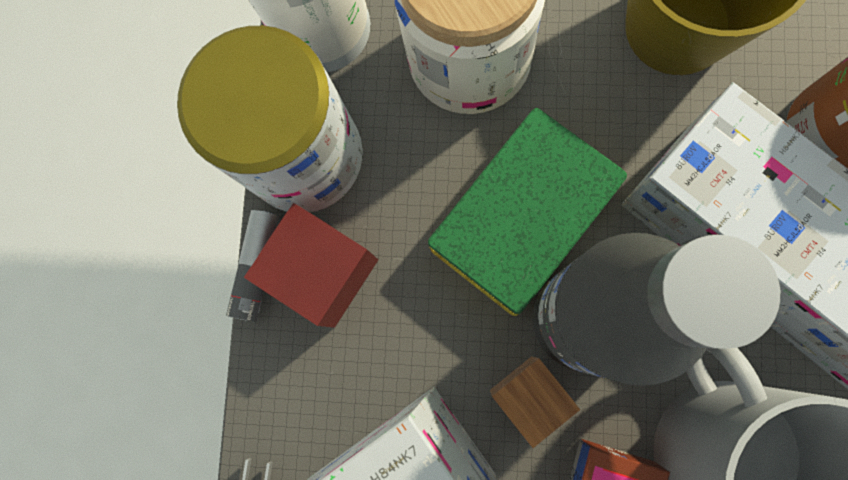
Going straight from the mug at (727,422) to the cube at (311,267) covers 9 in.
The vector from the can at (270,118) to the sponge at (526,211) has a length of 6 in.
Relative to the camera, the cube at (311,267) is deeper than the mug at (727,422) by 3 in.
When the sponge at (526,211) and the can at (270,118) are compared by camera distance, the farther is the sponge.
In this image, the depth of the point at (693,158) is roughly 14 in.
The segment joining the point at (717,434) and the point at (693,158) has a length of 5 in.
